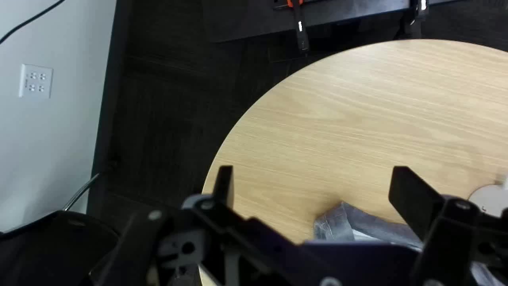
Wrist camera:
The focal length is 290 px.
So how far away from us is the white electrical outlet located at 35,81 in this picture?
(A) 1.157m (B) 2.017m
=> (A) 1.157m
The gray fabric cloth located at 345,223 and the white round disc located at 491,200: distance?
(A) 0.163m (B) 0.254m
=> (B) 0.254m
